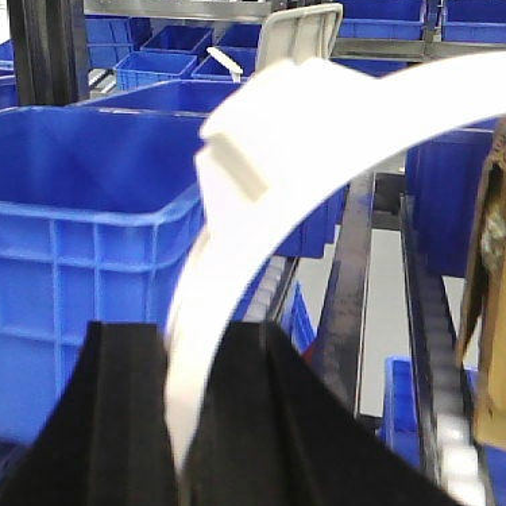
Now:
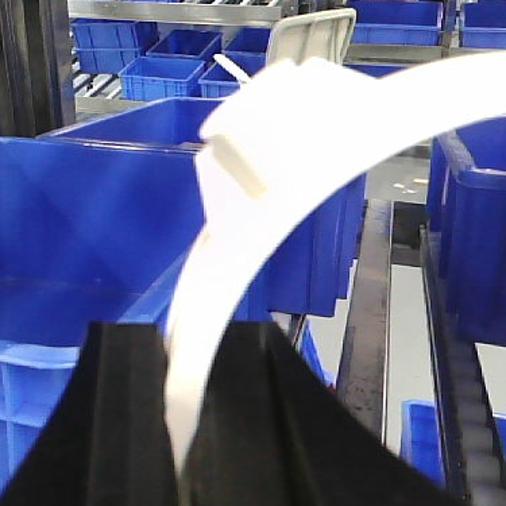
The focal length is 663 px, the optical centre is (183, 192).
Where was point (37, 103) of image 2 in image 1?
[55, 84]
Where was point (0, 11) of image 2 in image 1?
[23, 1]
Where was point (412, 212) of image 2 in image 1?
[393, 182]
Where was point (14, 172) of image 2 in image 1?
[46, 136]
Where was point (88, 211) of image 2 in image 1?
[111, 169]
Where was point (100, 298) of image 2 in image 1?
hidden
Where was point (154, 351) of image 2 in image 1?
on the gripper
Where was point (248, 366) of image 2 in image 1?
on the gripper
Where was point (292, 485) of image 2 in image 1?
on the gripper
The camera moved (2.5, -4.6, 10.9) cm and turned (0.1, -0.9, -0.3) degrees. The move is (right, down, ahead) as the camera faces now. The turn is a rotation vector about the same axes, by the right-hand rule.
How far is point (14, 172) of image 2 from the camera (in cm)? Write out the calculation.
Match in image 1: (46, 136)
Lens distortion: small
With the camera's turn undone = (46, 136) rotated by (-0.1, 0.9, 0.3) degrees = (57, 137)
Parallax in x = 57 - 14 = 43 px
Pixels from centre = 57 - 183 = -126 px
Depth = (focal length * move right - pixels from centre * move ahead) / parallax = (663 * 2.5 - (-126) * 10.9) / 43 = (1657.5 - (-1373.4)) / 43 = 3030.9 / 43 = 70.5 cm
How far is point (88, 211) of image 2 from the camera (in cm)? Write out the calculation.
Match in image 1: (111, 169)
Lens distortion: small
With the camera's turn undone = (111, 169) rotated by (-0.1, 0.9, 0.3) degrees = (122, 170)
Parallax in y = 170 - 211 = -41 px
Pixels from centre = 170 - 192 = -22 px
Depth = (focal length * move down - pixels from centre * move ahead) / parallax = (663 * (-4.6) - (-22) * 10.9) / (-41) = (-3049.8 - (-239.8)) / (-41) = -2810 / (-41) = 68.5 cm
